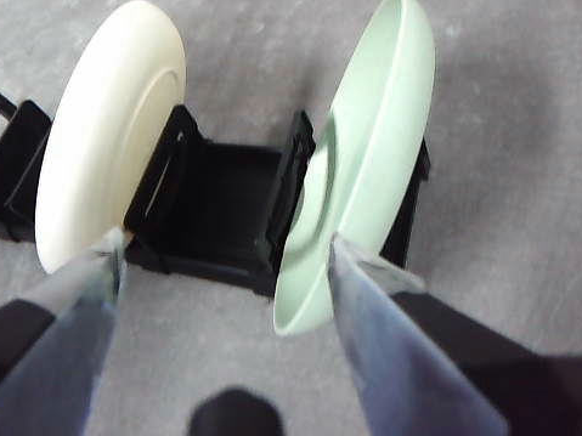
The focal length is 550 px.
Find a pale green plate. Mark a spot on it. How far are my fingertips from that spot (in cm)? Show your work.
Where the fingertips would meet: pixel (226, 248), depth: about 13.4 cm
Pale green plate: pixel (365, 157), depth: about 21.5 cm
Forward = object depth - fingertip depth = 21.5 - 13.4 = 8.1 cm
Right of the fingertips: about 5.4 cm
Down from the fingertips: about -2.0 cm
Straight-line distance = sqrt(forward^2 + right^2 + down^2) = sqrt(8.1^2 + 5.4^2 + (-2.0)^2) = 9.9 cm
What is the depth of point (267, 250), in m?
0.35
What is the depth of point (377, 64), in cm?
33.1
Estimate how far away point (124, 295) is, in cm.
43.3
